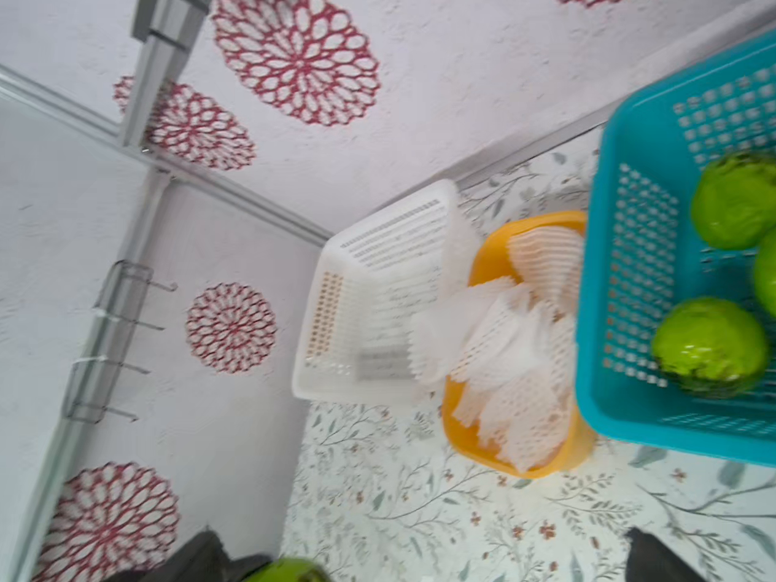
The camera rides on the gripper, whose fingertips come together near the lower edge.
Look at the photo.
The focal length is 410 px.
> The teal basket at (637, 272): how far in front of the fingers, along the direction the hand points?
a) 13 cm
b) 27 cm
b) 27 cm
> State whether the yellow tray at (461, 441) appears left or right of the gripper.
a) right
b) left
a) right
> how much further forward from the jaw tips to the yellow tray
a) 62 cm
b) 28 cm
b) 28 cm
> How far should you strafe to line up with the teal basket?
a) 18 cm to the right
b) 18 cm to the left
a) 18 cm to the right
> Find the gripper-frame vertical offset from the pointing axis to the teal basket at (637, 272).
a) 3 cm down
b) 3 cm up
a) 3 cm down
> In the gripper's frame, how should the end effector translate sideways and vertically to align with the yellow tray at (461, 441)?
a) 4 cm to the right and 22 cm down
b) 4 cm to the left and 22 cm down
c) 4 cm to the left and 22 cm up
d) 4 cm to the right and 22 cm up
a) 4 cm to the right and 22 cm down
